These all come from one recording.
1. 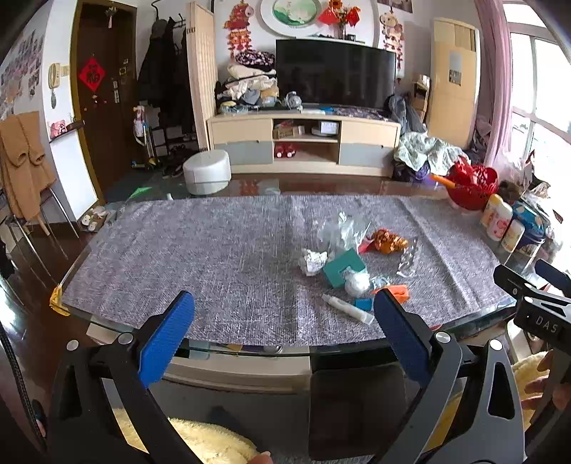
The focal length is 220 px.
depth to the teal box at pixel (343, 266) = 0.326 m
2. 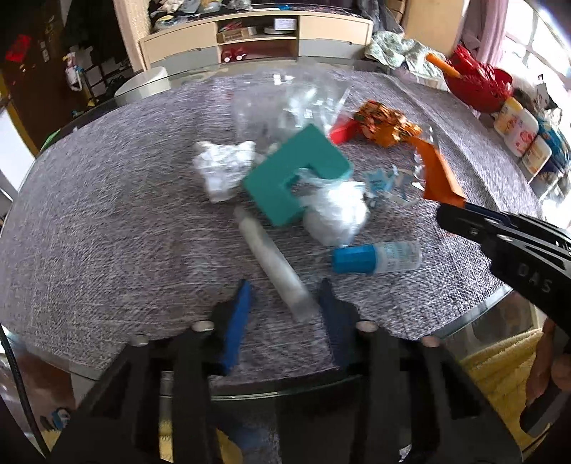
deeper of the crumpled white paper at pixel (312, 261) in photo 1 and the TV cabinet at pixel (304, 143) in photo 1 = the TV cabinet
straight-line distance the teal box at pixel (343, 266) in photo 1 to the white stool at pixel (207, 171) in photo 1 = 1.155 m
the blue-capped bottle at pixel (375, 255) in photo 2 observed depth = 0.121 m
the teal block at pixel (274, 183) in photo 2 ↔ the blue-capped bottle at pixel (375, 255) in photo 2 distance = 0.073 m
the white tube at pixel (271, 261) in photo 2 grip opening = 0.015 m
